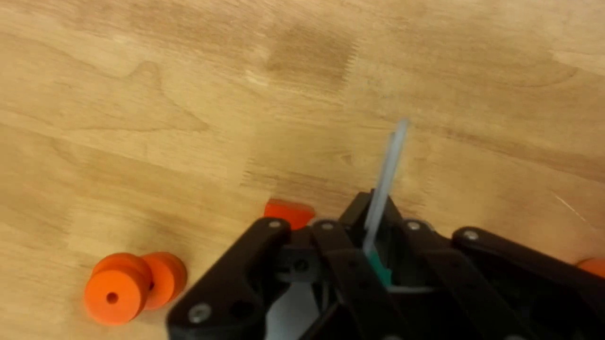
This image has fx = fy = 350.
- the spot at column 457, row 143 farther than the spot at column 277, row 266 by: 6 inches
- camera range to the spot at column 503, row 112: 10 inches
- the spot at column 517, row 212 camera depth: 10 inches
